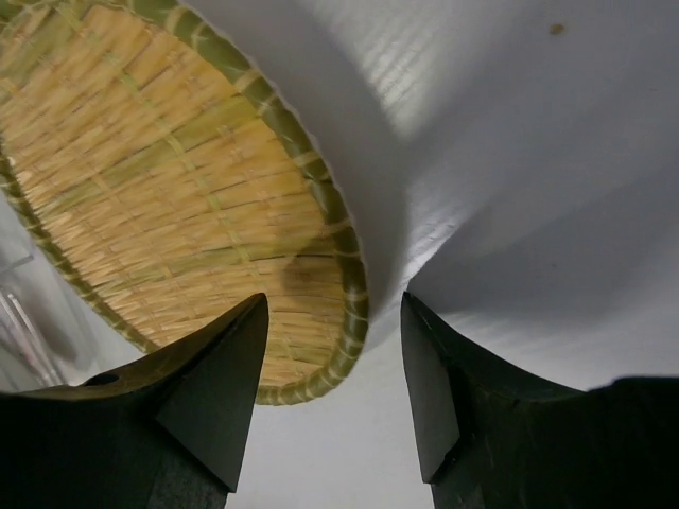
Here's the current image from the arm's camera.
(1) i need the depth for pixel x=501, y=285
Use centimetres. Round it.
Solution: 13 cm
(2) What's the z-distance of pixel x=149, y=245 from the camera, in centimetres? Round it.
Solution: 19 cm
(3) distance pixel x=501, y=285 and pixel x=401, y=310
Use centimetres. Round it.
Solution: 4 cm
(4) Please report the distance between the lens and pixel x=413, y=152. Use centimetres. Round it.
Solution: 12 cm
